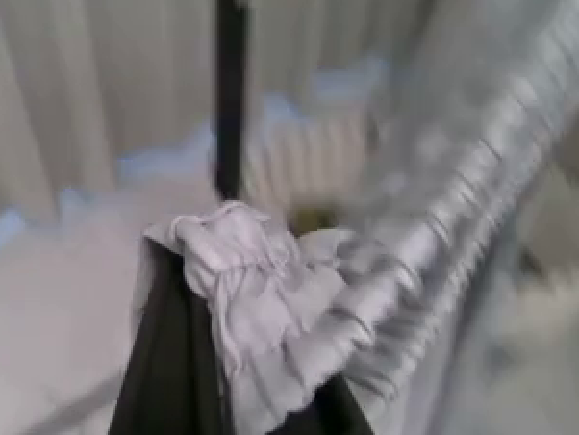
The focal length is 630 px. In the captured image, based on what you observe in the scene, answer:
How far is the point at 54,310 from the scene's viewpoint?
4.214 feet

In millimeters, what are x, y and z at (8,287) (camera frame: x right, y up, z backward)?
(-633, -158, -1314)

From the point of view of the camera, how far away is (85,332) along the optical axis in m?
1.252

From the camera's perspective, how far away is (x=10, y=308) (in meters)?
1.276

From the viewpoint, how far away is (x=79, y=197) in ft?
4.964

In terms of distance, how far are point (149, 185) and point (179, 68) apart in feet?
0.998

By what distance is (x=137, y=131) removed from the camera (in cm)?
154.2

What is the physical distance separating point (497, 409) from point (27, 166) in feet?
3.537

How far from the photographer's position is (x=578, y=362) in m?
1.318

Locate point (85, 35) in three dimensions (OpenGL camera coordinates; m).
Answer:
(-0.414, 0.373, -1.239)

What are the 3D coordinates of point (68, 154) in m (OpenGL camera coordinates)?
(-0.517, 0.149, -1.407)

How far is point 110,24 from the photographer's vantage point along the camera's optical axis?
130.7 centimetres

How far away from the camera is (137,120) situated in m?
1.521

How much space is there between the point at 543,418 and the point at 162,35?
1097 mm

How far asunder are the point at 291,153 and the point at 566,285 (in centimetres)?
43.1

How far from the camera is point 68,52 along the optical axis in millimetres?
1255
